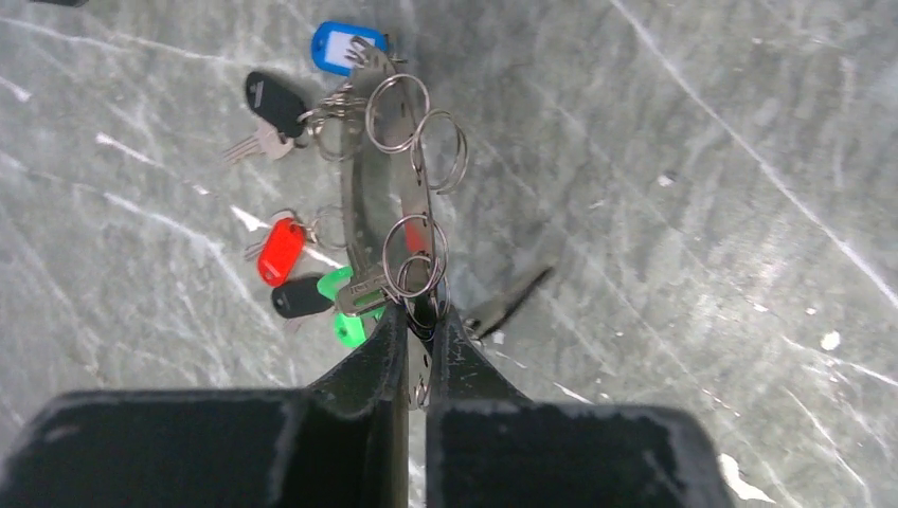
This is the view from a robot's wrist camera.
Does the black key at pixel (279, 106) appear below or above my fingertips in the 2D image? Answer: above
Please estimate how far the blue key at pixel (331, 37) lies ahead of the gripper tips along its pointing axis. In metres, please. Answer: 0.127 m
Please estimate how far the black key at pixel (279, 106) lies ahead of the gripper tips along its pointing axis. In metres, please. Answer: 0.126 m
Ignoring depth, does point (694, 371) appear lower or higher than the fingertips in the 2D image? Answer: lower
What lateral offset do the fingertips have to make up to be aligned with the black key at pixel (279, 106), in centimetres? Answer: left: 8.2 cm
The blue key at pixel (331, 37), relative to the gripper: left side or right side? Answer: left
